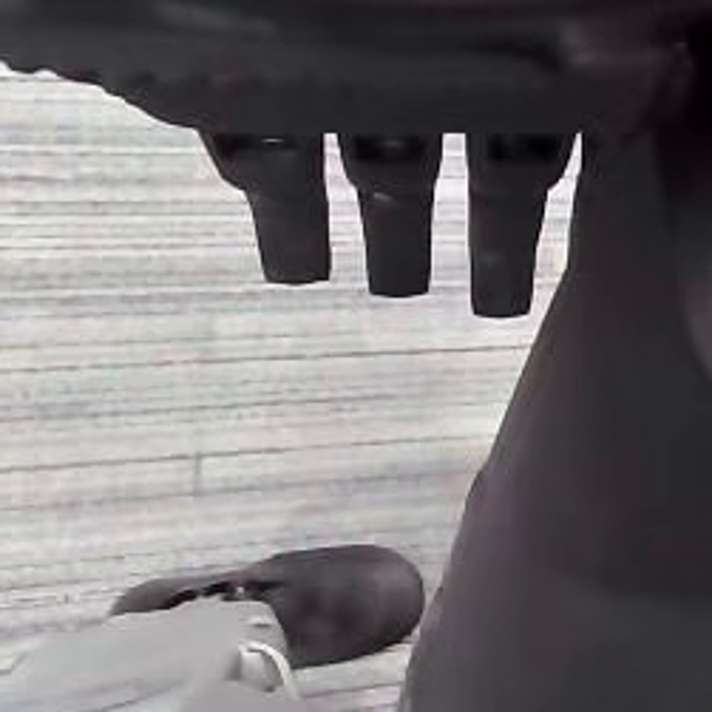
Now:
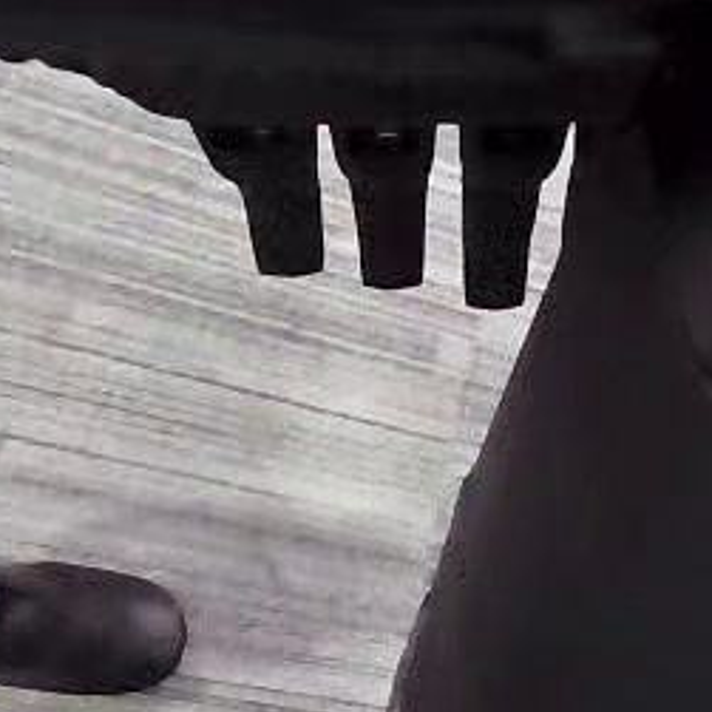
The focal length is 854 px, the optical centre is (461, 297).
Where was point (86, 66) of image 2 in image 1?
on the gripper
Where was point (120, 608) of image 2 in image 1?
on the gripper
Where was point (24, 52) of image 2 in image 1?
on the gripper
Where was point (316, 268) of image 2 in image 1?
on the gripper
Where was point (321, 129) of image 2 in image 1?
on the gripper
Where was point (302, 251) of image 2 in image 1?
on the gripper
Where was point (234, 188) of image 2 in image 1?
on the gripper
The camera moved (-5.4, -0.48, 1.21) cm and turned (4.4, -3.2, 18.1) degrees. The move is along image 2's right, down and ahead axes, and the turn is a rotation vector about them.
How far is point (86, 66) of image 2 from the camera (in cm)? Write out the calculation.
In image 1: it moves with the camera, so can't triangulate
Estimated depth: about 5.3 cm
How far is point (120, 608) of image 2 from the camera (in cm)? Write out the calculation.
In image 1: it moves with the camera, so can't triangulate
Estimated depth: about 6.4 cm
